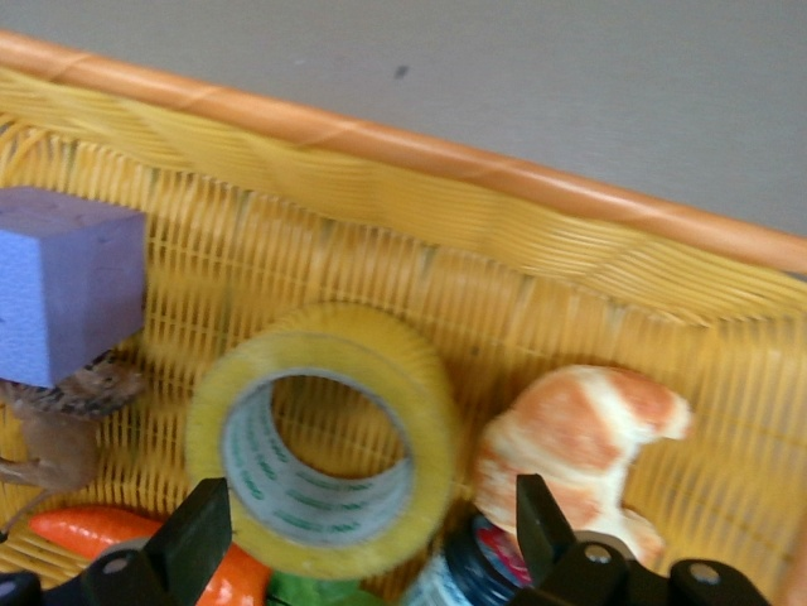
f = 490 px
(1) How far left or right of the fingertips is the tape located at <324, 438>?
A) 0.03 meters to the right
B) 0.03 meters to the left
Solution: B)
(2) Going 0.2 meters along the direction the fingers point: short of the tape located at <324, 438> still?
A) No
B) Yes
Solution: A)
